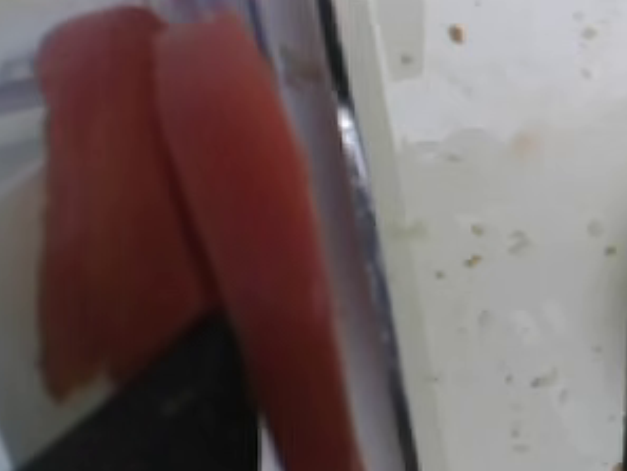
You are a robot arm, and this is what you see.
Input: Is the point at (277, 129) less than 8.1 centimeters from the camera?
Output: Nope.
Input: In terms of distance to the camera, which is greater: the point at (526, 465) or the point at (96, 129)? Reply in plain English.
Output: Checking the point at (526, 465) against the point at (96, 129), the farther from the camera turns out to be the point at (526, 465).
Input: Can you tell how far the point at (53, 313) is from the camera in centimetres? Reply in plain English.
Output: Relative to the camera, the point at (53, 313) sits at a depth of 12.3 centimeters.
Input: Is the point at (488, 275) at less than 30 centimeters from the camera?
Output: Yep.
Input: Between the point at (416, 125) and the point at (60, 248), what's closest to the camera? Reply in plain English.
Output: Weighing the point at (416, 125) against the point at (60, 248) for camera distance, the nearer is the point at (60, 248).
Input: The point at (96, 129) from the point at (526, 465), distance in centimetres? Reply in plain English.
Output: The vector from the point at (96, 129) to the point at (526, 465) has a length of 13.4 centimeters.
